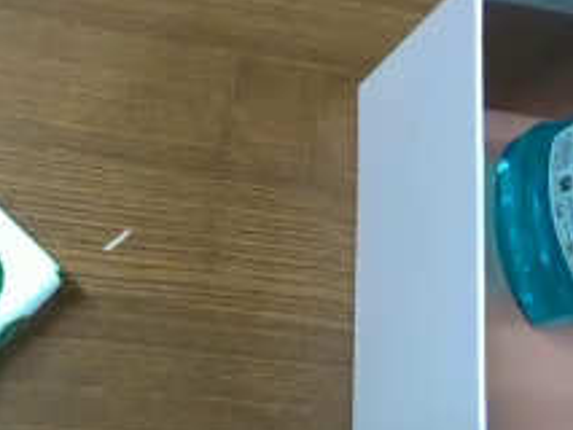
(1) From the camera's viewpoint, is pixel (x=316, y=41) closer in than pixel (x=138, y=264)? (yes/no)
Solution: No.
(2) From the camera's viewpoint, is pixel (x=568, y=364) closer in than pixel (x=84, y=396)? (yes/no)
Solution: No.
(3) How far is pixel (x=117, y=57) away from pixel (x=316, y=41) in centimetres? Leave out the unit.
Solution: 8.2
(4) How far back from the lens is pixel (x=342, y=181) in centimetres? Leave out the unit.
Solution: 34.9
(5) Any idea how far pixel (x=342, y=181) is from pixel (x=84, y=396) in centimetres? Leave out the unit.
Solution: 13.1
(6) How far back from the lens is pixel (x=117, y=57) in centimetres? Leave out the unit.
Solution: 33.4
(7) Along the viewing direction, how far away is pixel (x=60, y=240) in centimetres? Leave out the unit.
Solution: 30.8
